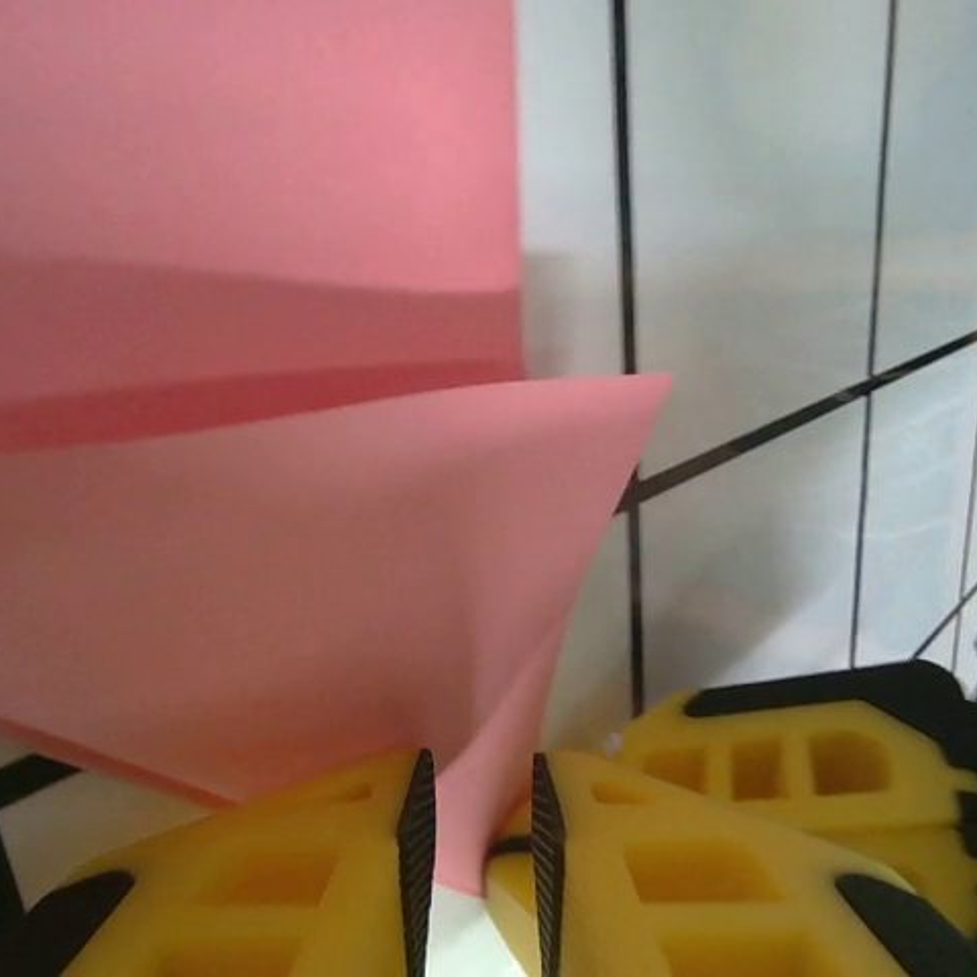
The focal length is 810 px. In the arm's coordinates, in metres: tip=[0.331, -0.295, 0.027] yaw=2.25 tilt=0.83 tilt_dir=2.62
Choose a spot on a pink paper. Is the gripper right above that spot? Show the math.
Pink paper: at (228, 611)
Going straight down, the gripper lands at: (425, 754)
Error right in the image ~ -0.026 m
Error up in the image ~ 0.025 m
Image right, in the arm's axes = (cos(yaw), sin(yaw)) = (cos(2.25), sin(2.25)) = (-0.628, 0.778)
Image up, in the arm's axes = (-sin(yaw), cos(yaw)) = (-0.778, -0.628)
Move = error right * image right + error up * image up = -0.026 * (-0.628, 0.778) + 0.025 * (-0.778, -0.628) = (-0.003, -0.036) m
Goal = tip + move = (0.331, -0.295) + (-0.003, -0.036) = (0.328, -0.331) m
Length of the move = sqrt((-0.003)**2 + (-0.036)**2) = 0.036 m
Lined up (within 0.02 m)? 0.036 >= 0.02, so no
